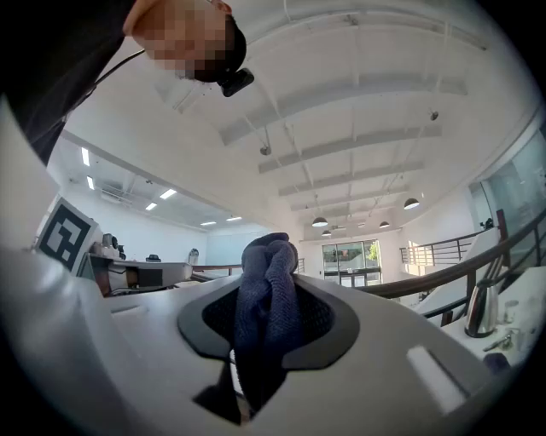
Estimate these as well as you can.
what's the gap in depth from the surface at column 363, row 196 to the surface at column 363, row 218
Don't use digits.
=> one hundred forty-one centimetres
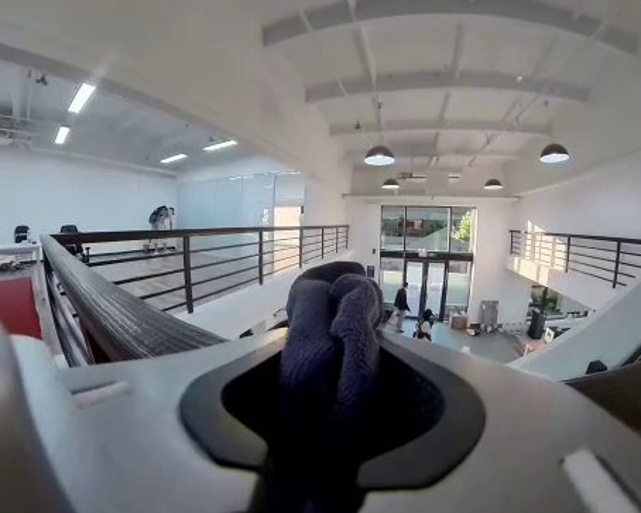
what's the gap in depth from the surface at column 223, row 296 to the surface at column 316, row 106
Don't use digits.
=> one hundred twenty-one centimetres
